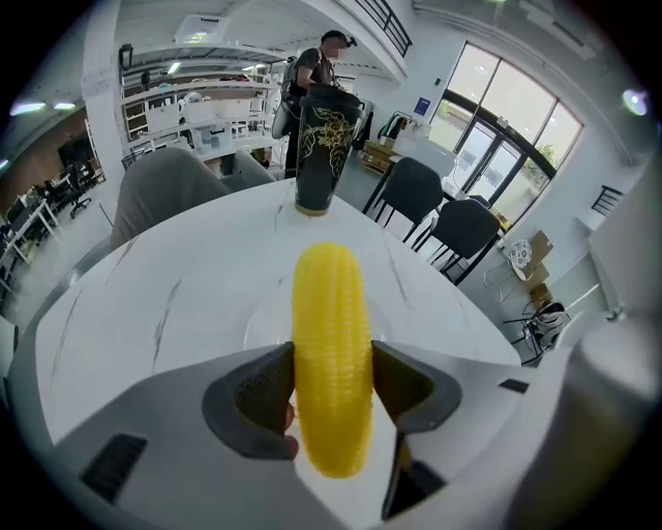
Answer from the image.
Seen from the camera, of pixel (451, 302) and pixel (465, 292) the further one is pixel (465, 292).
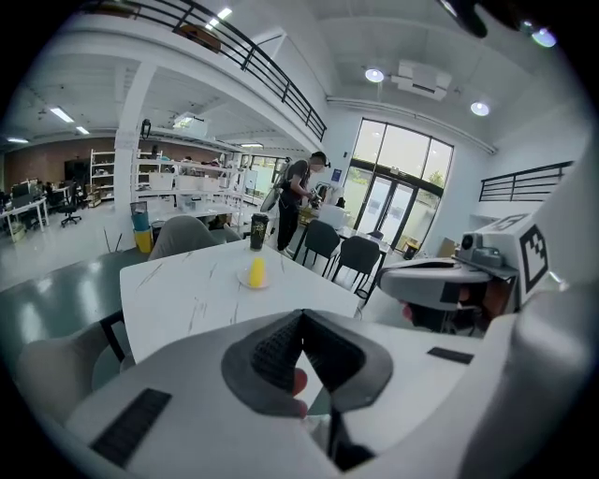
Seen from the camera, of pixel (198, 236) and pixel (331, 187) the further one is pixel (331, 187).
